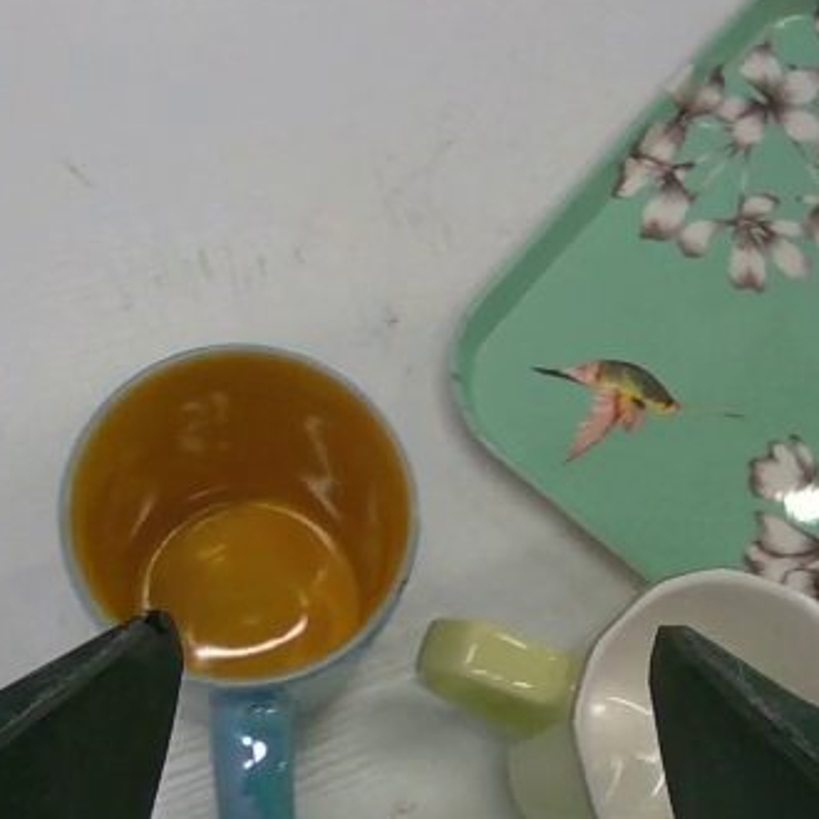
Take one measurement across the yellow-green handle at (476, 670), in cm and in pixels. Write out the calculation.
Physical size: about 4.1 cm
Opposite edges: (419, 649), (570, 706)
Size in pixels = sqrt((570 - 419)^2 + (706 - 649)^2) = 161 px
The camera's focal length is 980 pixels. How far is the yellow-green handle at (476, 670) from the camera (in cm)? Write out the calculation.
Depth = focal length * physical size / size in pixels = 980 * 4.1 / 161 = 25.0 cm
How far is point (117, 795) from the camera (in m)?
0.125
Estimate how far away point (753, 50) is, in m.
0.445
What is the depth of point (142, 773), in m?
0.136
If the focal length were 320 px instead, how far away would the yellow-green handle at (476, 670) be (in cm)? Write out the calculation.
Depth = focal length * physical size / size in pixels = 320 * 4.1 / 161 = 8.1 cm
